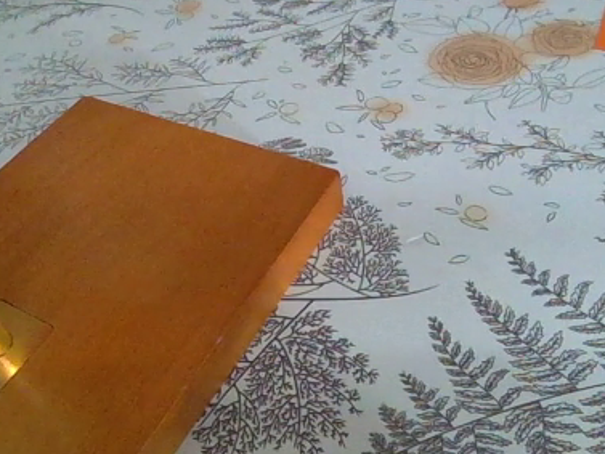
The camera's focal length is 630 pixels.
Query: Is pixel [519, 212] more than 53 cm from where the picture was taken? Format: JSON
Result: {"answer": false}
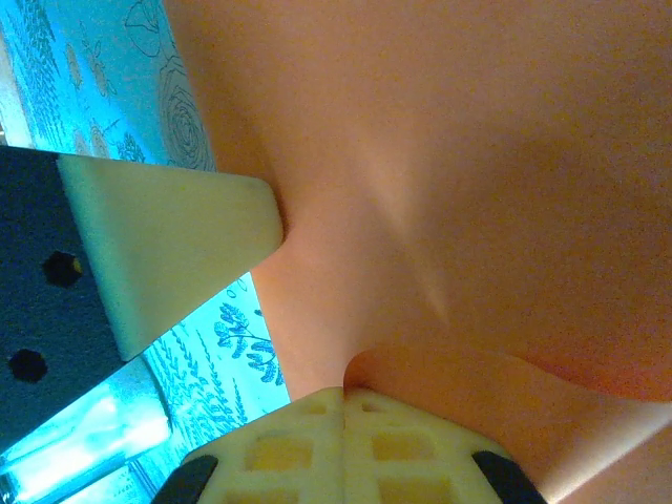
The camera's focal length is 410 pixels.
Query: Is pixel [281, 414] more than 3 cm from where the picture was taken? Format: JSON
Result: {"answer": true}
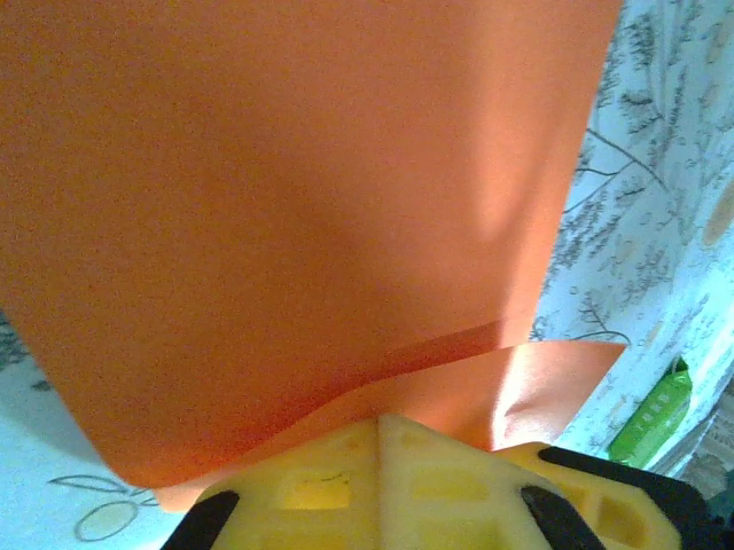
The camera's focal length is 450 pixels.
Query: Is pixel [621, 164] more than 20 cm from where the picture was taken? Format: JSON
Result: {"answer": false}
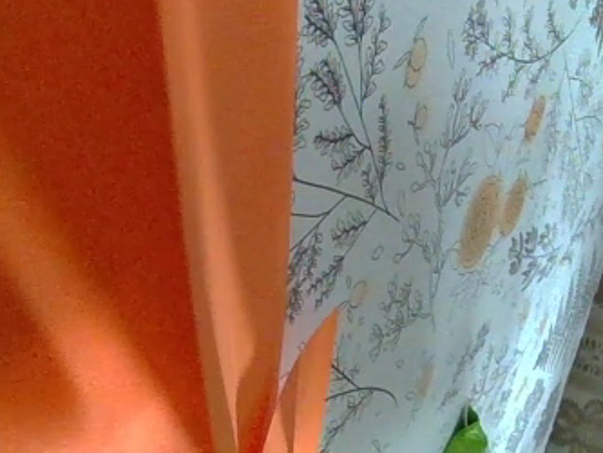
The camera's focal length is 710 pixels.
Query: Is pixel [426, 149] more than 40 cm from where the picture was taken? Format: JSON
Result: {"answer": false}
